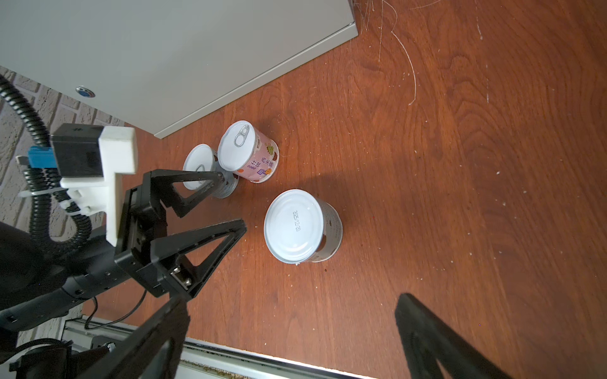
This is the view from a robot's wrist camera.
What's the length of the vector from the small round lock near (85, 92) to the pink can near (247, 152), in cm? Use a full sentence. The real-world distance between the small round lock near (85, 92) and the pink can near (247, 152) is approximately 38.1cm.
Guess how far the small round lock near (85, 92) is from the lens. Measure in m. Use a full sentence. From the viewpoint of this photo, the small round lock near (85, 92) is 0.416m away.
